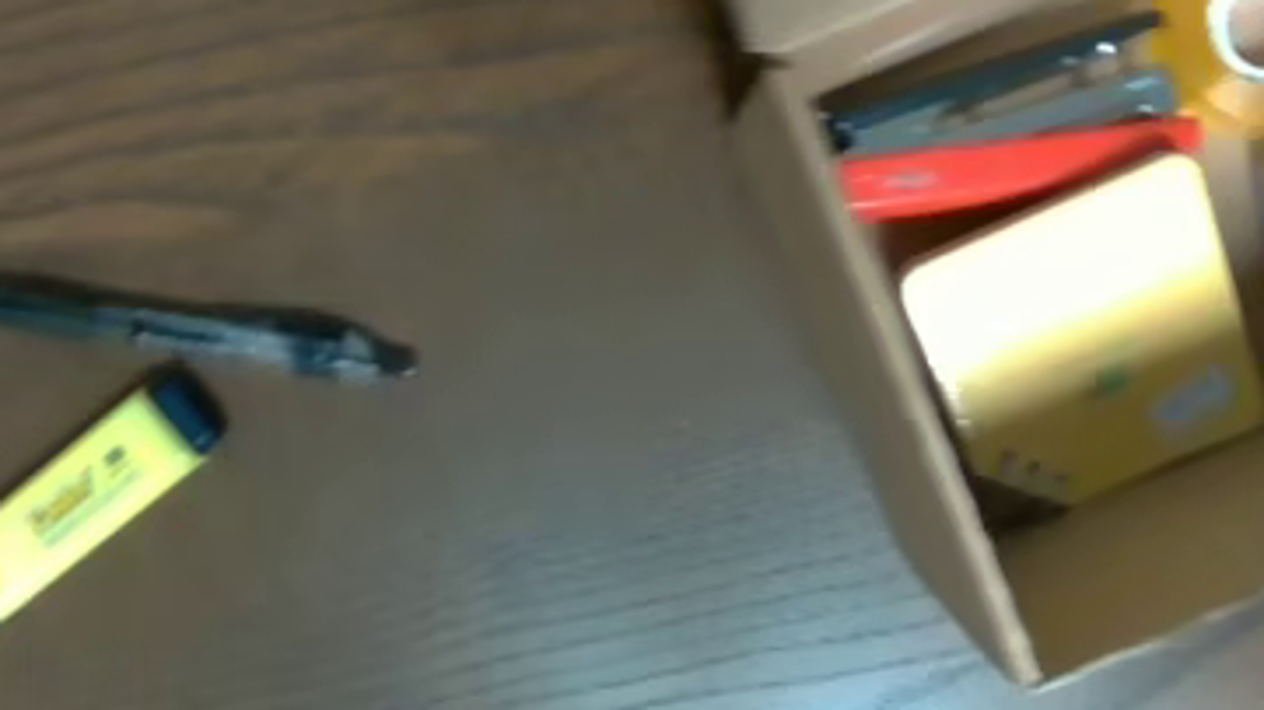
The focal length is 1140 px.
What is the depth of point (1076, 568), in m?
0.270
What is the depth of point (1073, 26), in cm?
30.3
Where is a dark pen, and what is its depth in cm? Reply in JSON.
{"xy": [302, 341], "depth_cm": 30.9}
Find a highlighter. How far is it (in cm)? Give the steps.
Position in the image: (145, 445)
Edges: (6, 496), (65, 570)
Size in pixels = sqrt((65 - 6)**2 + (570 - 496)**2) = 95 px
Real size ~ 2.5 cm
Distance from the camera = focal length * real size / size in pixels = 1140 * 2.5 / 95 = 30.0 cm
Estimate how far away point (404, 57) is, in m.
0.309
